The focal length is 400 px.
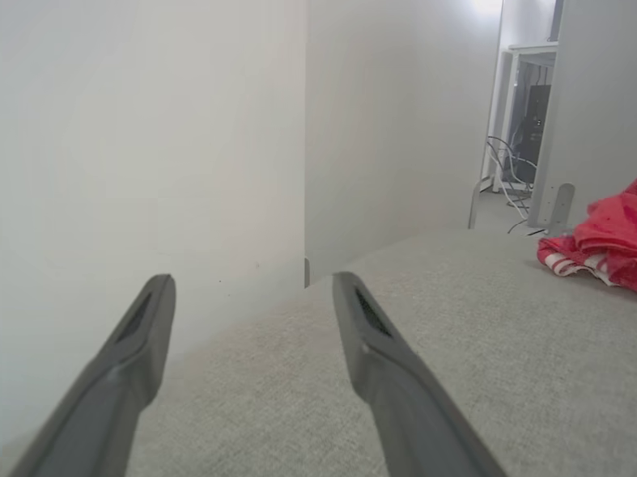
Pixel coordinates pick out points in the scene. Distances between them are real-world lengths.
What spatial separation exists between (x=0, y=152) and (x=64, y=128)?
5.0cm

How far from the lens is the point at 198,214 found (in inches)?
16.04

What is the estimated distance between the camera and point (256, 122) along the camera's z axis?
1.458ft

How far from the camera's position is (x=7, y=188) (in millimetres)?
262

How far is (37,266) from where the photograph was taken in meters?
0.29

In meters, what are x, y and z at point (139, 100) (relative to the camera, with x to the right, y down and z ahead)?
(-0.159, -0.125, 0.329)

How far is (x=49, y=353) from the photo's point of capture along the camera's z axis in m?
0.31

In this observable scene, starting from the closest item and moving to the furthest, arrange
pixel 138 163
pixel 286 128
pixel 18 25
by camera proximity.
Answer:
pixel 18 25 < pixel 138 163 < pixel 286 128

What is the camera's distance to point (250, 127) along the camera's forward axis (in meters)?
0.44

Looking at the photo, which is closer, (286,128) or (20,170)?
(20,170)

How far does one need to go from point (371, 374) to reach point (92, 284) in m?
0.33

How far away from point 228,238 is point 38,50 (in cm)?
25.9

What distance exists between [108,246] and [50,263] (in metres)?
0.05

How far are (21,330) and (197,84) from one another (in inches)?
10.70

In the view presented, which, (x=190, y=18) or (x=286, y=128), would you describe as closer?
(x=190, y=18)

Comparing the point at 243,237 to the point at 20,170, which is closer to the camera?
the point at 20,170

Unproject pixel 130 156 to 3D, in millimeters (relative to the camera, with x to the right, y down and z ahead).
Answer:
(-169, -75, 334)

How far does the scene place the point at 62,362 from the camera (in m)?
0.32

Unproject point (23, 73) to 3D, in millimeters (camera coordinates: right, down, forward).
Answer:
(-215, -121, 252)

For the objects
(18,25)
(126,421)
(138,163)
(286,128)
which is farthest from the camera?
(286,128)

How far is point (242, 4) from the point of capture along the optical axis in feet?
1.28

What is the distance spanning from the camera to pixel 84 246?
31.7 centimetres

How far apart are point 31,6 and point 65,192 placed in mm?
140
